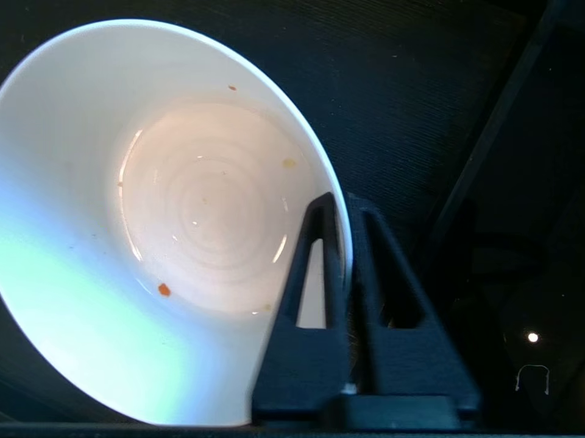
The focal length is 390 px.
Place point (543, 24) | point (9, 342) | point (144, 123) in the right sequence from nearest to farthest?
point (543, 24) < point (144, 123) < point (9, 342)

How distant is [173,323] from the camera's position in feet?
0.523

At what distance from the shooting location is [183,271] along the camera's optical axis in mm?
168

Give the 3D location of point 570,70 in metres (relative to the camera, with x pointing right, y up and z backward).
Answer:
(0.093, 0.050, -0.128)

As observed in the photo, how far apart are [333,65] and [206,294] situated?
10.4 centimetres

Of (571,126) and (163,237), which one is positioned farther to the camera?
(163,237)

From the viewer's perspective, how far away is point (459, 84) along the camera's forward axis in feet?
0.427

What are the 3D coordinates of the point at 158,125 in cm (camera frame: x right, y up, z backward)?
(-5.2, 3.6, -15.5)

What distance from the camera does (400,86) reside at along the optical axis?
13.6 centimetres

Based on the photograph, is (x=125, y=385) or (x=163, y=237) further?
(x=163, y=237)

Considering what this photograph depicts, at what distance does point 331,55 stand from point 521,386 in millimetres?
147

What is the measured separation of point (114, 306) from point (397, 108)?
13.0cm

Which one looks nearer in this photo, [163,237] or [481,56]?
[481,56]

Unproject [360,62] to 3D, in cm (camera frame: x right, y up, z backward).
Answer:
(2.4, 5.5, -13.8)

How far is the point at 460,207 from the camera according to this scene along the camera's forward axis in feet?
0.470

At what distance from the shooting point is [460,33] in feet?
0.415

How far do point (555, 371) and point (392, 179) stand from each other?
98mm

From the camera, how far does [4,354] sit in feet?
0.687

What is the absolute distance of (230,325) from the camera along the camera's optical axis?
161 millimetres

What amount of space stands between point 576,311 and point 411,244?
6.5cm

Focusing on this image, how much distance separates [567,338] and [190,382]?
0.140 meters

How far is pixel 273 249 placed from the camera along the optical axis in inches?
6.30

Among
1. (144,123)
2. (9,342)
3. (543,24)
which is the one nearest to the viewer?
(543,24)
